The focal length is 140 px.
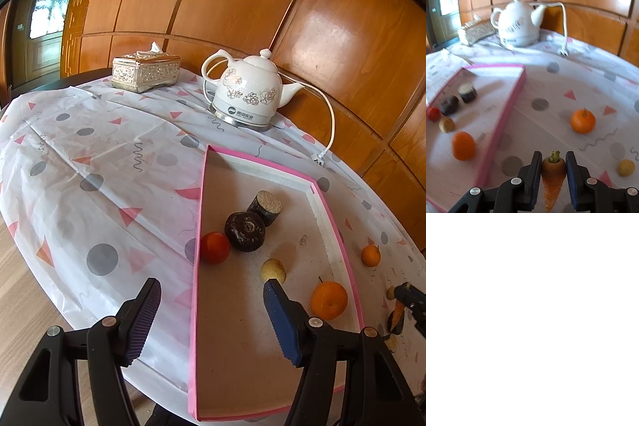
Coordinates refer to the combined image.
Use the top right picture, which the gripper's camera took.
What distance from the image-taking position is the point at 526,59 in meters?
0.34

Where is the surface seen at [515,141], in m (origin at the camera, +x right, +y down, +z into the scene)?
(-0.027, 0.051, 0.196)

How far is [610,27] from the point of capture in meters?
0.30

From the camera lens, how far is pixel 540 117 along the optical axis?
224mm

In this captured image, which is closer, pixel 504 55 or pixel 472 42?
pixel 504 55

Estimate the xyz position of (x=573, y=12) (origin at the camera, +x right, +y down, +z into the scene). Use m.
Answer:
(0.123, -0.321, 0.360)

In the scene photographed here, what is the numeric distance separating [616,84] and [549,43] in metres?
0.29

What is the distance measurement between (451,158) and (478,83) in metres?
0.18

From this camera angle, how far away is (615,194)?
0.178 feet

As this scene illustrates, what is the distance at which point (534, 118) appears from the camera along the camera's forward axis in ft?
0.73

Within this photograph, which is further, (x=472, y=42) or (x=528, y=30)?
(x=472, y=42)

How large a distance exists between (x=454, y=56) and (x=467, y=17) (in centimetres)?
81.1

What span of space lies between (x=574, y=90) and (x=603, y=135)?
0.11 meters

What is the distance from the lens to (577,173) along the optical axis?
0.08 meters

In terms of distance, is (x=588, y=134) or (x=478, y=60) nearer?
(x=588, y=134)

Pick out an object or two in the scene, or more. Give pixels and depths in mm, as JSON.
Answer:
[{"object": "small yellow fruit", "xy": [626, 167], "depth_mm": 138}, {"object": "carrot", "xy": [553, 177], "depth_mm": 98}]

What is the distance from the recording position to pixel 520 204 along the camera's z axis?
5.9 cm

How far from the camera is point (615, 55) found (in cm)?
34.1
